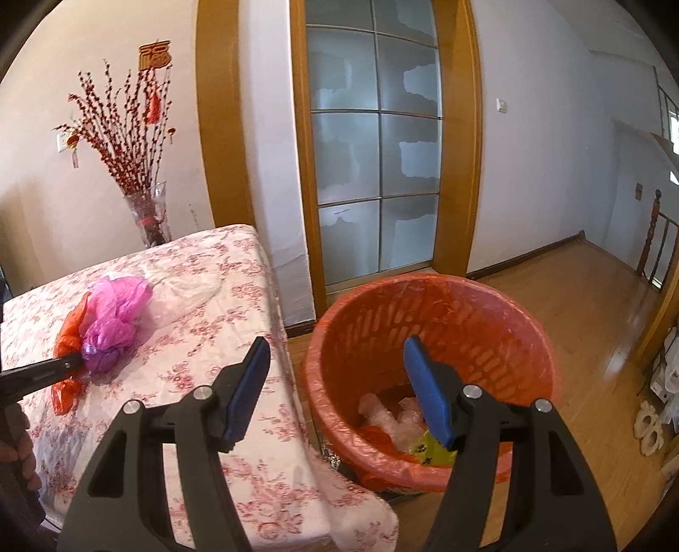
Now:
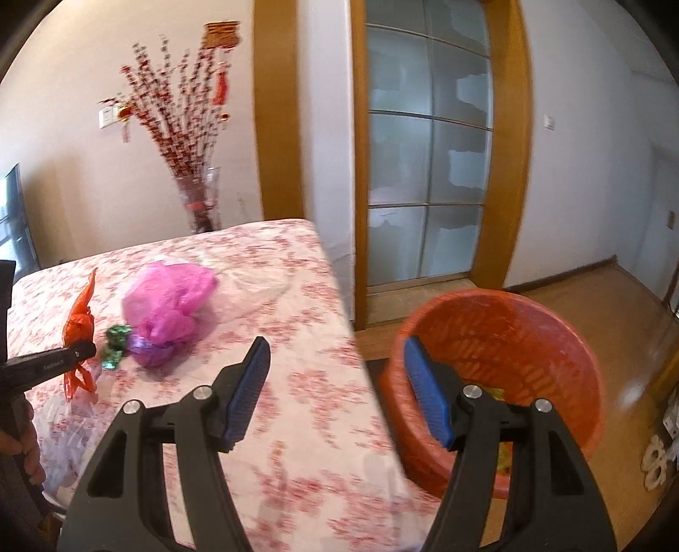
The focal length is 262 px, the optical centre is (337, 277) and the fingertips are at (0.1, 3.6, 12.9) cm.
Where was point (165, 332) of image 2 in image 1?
[107, 338]
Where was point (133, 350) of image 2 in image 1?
[84, 357]
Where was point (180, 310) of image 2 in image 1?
[119, 318]
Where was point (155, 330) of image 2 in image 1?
[100, 338]
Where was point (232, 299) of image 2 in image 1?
[168, 306]
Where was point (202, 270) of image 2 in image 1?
[139, 281]
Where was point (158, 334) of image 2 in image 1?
[101, 341]
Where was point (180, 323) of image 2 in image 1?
[119, 329]
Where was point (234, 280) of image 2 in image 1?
[171, 287]
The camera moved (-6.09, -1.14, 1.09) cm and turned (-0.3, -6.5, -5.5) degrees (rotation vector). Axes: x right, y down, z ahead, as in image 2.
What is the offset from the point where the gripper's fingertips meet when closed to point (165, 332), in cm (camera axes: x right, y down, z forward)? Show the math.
Match in image 1: (107, 338)
Lens distortion: too large to triangulate
Depth by eye ≈ 20.7 cm
Right of the camera ≈ -16.5 cm
Down from the camera ≈ 5.3 cm
From the fingertips = (right, down, depth) − fingertips = (-16.5, 5.3, 20.7) − (0.1, 3.6, 12.9) = (-16.6, 1.7, 7.8) cm
Would closing now pinch that exact spot? no
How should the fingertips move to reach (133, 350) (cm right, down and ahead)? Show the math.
Match in image 1: (84, 357)
Lens distortion: too large to triangulate
Depth by eye ≈ 19.0 cm
Right of the camera ≈ -20.1 cm
Down from the camera ≈ 7.2 cm
From the fingertips = (right, down, depth) − fingertips = (-20.1, 7.2, 19.0) − (0.1, 3.6, 12.9) = (-20.2, 3.6, 6.1) cm
Would closing now pinch that exact spot? no
